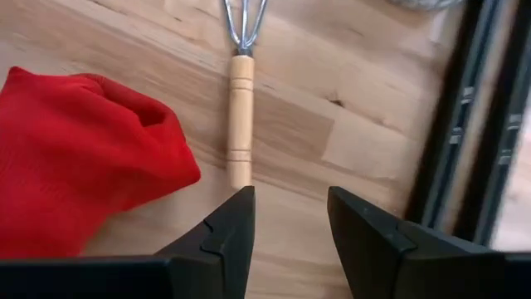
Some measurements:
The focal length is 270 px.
### After a horizontal flip of the picture, would the dark frame rail at (x=465, y=124) sit further to the right or left than the small hand rake at (x=241, y=99)?
Left

### If I want to set a napkin beside the small hand rake at (x=241, y=99) on the side facing the dark frame rail at (x=465, y=124), which side of the small hand rake at (x=241, y=99) is that in the image, left or right?
Right

